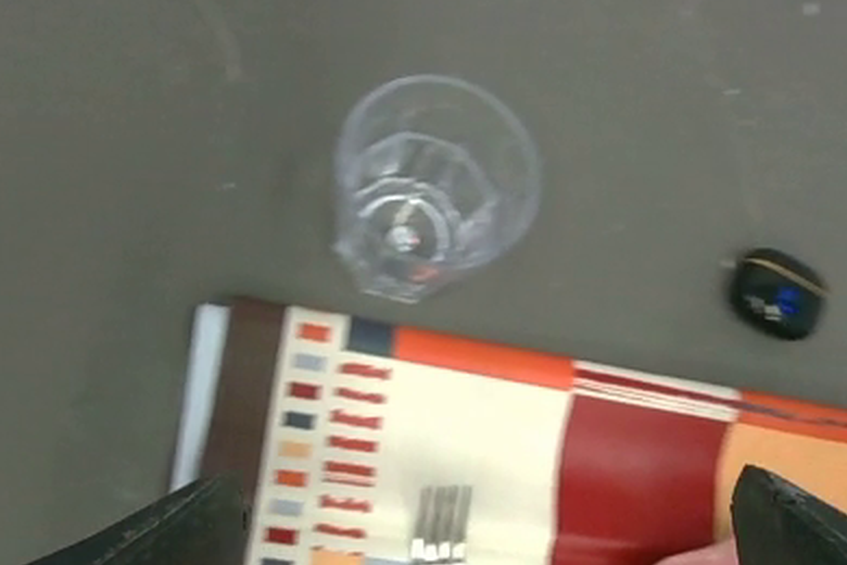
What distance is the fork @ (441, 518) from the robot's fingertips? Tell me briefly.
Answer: About 26.3 cm.
